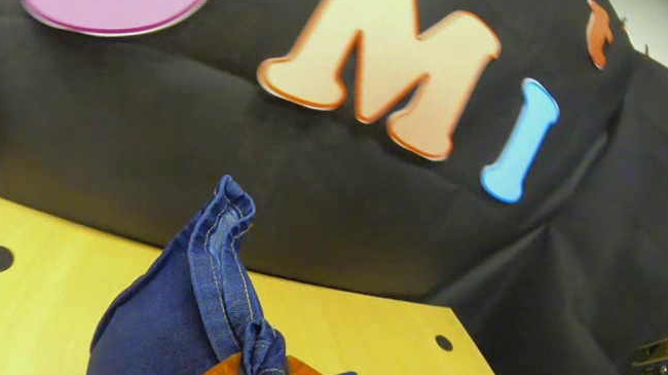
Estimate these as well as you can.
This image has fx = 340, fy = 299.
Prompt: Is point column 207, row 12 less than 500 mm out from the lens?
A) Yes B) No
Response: A)

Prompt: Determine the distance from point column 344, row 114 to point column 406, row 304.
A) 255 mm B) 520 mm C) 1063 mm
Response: B)

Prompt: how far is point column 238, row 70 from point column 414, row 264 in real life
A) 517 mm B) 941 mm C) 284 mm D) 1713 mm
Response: A)

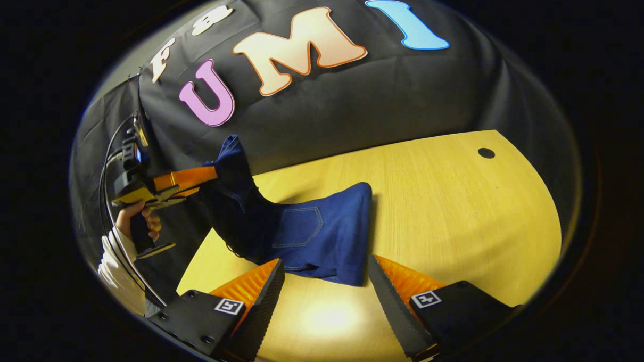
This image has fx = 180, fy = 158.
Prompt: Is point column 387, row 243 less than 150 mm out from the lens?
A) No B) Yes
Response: A)

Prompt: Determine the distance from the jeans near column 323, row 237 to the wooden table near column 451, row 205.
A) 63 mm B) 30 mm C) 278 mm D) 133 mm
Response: C)

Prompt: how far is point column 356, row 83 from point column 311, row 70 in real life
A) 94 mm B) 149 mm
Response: B)

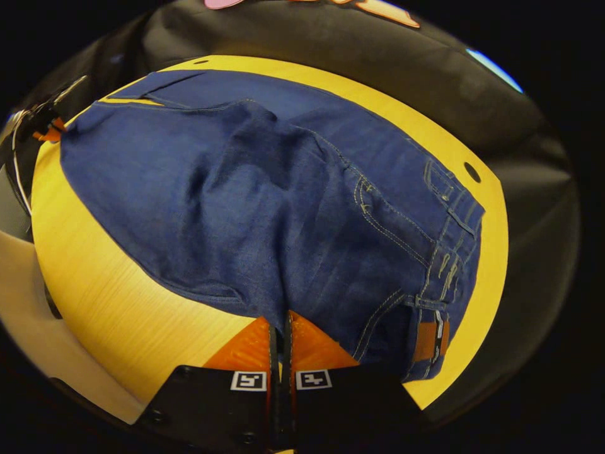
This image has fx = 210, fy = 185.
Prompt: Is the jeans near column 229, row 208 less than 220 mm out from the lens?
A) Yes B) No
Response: A)

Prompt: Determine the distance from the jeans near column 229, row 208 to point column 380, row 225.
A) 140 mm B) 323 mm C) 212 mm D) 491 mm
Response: A)

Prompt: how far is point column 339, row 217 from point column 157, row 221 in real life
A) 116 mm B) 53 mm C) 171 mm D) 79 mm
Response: C)

